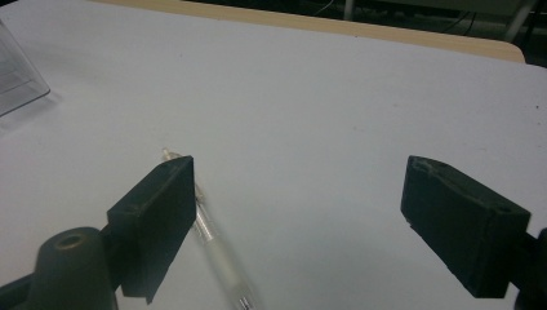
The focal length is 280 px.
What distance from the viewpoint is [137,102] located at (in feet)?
0.924

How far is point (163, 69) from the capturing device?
323mm

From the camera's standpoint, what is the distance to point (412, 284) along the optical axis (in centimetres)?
15.5

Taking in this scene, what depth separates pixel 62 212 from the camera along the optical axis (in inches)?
7.80

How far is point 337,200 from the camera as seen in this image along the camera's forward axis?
19.3cm

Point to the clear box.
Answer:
(17, 78)

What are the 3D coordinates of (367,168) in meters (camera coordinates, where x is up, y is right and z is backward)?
(-0.011, 0.071, -0.210)

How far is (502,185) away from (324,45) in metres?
0.230

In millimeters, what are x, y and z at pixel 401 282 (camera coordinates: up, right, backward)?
(-71, 72, -156)

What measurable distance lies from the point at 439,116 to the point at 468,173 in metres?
0.063

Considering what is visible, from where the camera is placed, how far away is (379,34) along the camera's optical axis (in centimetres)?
39.1

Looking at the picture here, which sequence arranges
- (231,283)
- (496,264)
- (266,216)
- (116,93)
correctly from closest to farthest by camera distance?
(496,264), (231,283), (266,216), (116,93)

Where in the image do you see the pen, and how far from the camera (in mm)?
(216,242), 176 mm

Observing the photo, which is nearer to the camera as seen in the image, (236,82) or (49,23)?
(236,82)

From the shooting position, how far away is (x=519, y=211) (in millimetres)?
62

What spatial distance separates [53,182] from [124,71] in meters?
0.159

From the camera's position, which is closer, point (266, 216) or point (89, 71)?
point (266, 216)

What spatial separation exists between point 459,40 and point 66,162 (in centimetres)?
46.7

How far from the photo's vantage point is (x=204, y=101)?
0.907 ft
